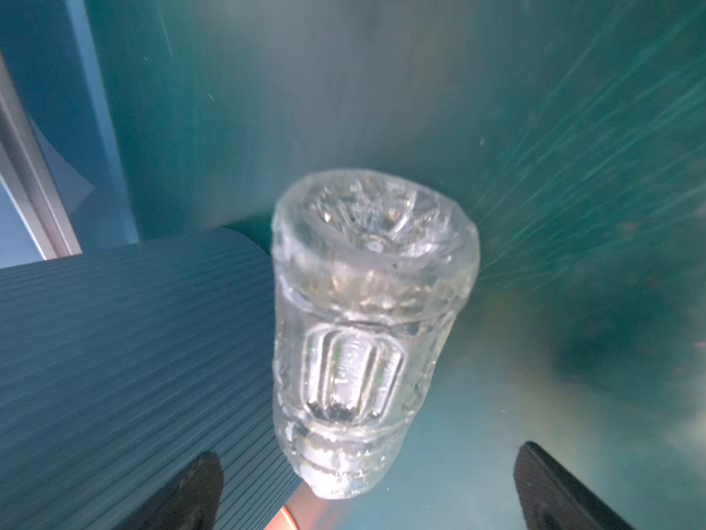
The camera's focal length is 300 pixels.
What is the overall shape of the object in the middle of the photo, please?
It is roughly cylindrical, narrowing towards its lower end.
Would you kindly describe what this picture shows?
A clear, bottle-like object with moulded ridges is on a scratched green surface, beside a ribbed blue object and between two dark gripper tips.
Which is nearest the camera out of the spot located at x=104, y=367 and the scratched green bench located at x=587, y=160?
The scratched green bench, it seems.
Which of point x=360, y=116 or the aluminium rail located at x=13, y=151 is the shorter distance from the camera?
The closer one is point x=360, y=116.
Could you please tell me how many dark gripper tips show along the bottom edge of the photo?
There are two dark gripper tips.
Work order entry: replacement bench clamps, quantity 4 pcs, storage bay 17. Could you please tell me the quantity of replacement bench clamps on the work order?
4 pcs
